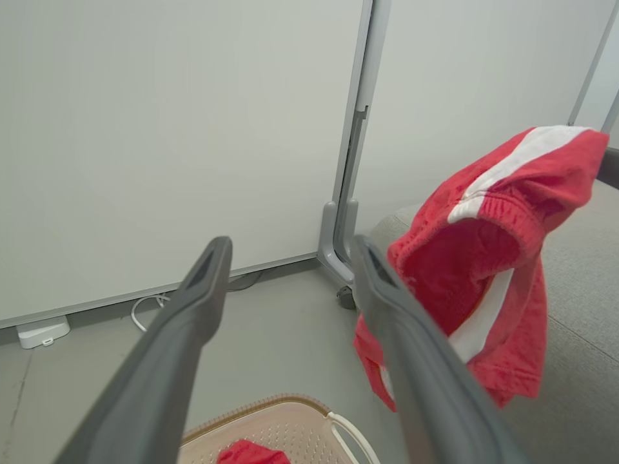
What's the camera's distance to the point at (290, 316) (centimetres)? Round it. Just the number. 80
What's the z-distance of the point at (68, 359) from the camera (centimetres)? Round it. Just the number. 62
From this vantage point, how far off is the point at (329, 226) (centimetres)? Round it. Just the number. 90
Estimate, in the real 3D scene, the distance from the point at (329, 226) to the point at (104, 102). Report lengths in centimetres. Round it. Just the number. 60
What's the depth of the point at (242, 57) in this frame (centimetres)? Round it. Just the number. 59
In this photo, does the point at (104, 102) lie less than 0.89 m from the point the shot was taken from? yes
